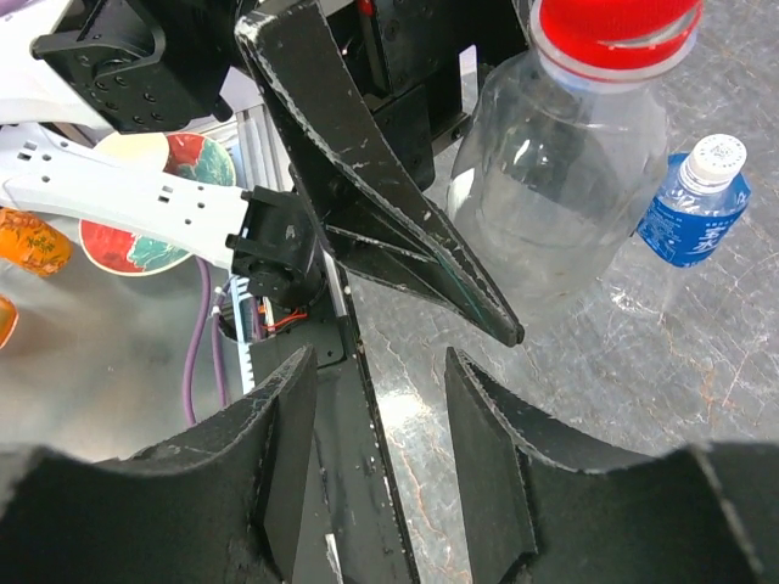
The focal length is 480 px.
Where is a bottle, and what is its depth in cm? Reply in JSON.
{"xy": [561, 164], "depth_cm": 11.6}
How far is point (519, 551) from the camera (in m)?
0.070
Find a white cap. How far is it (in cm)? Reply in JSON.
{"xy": [718, 157], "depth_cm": 29.7}
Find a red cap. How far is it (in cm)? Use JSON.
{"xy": [601, 33], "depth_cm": 8.5}
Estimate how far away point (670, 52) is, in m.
0.088
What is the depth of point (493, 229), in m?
0.137
